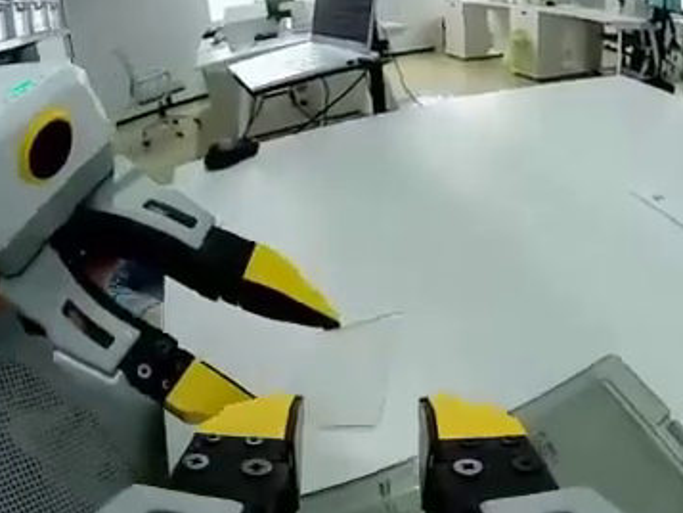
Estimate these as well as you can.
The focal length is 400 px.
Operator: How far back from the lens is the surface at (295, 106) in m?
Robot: The depth is 2.38 meters.
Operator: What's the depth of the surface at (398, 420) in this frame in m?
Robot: It's 0.26 meters away.
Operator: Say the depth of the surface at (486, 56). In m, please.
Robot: Depth: 4.20 meters.
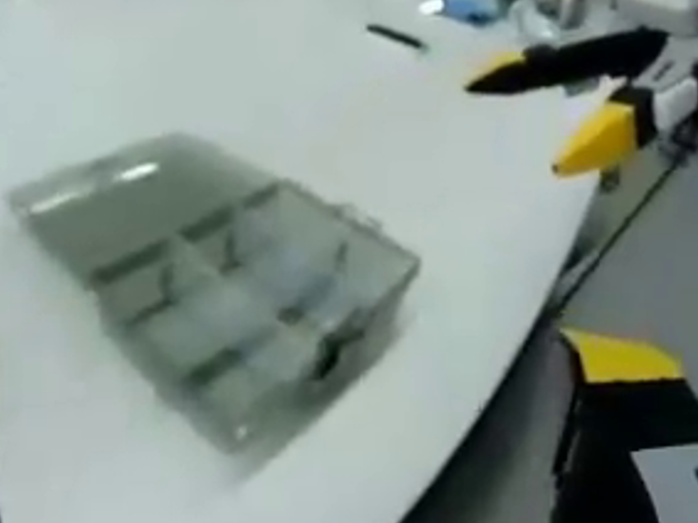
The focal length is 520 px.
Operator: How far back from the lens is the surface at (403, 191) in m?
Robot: The depth is 0.47 meters.
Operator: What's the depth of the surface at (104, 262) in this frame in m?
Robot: It's 0.29 meters away.
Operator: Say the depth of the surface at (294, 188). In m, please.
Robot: Depth: 0.37 meters.
